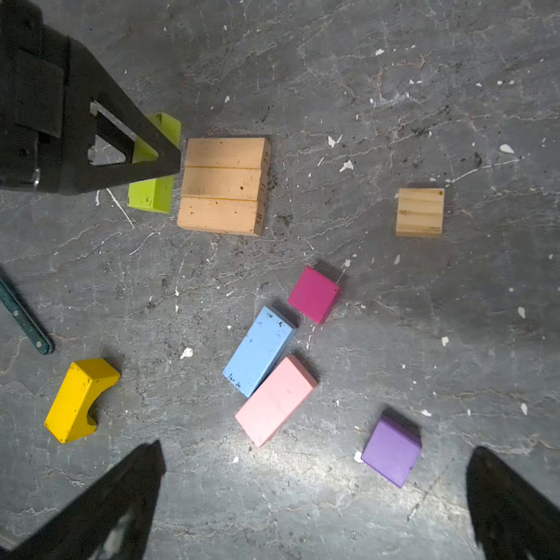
Getting the lime block located at (153, 192) to the purple cube located at (391, 451) means moving it which way on screen, right or left? Answer in JSON. Answer: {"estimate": "right"}
From the purple cube located at (391, 451), which vertical direction in the image leads to the light blue bar located at (259, 350)? Say up or down. Answer in JSON. Answer: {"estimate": "up"}
With the lime block located at (153, 192) as the fixed target, is the pink bar located at (276, 400) moved down or up in the image? Answer in JSON. Answer: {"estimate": "up"}
Versus the purple cube located at (391, 451), is the pink bar located at (276, 400) further right or further left in the image? Answer in JSON. Answer: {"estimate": "left"}
From the viewpoint of the camera, is the lime block located at (153, 192) to the right or left of the small tan cube located at (419, 211)? Answer in JSON. Answer: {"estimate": "left"}
Using the yellow block located at (79, 400) as the anchor, say whether the magenta cube located at (314, 294) is right or left of it in the image. Answer in JSON. Answer: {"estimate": "right"}
Direction check: does moving the light blue bar located at (259, 350) to the purple cube located at (391, 451) mean going left or right in the image? Answer in JSON. Answer: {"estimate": "right"}
